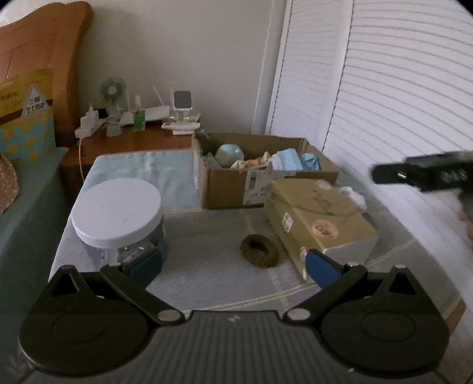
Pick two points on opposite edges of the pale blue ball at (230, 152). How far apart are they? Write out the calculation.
Physical span ~ 4.4 cm
Edge pixels: (217, 160), (239, 148)
Span in the image = sqrt((239 - 217)**2 + (160 - 148)**2) = 25 px
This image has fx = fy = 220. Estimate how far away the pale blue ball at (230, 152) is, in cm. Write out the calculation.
Depth = focal length * physical span / span in the image = 220 * 4.4 / 25 = 38.7 cm
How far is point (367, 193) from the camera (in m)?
0.410
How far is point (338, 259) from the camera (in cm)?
21.0
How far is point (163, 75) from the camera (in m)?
0.795
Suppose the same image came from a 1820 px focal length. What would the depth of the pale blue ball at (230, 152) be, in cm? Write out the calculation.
Depth = focal length * physical span / span in the image = 1820 * 4.4 / 25 = 320.3 cm
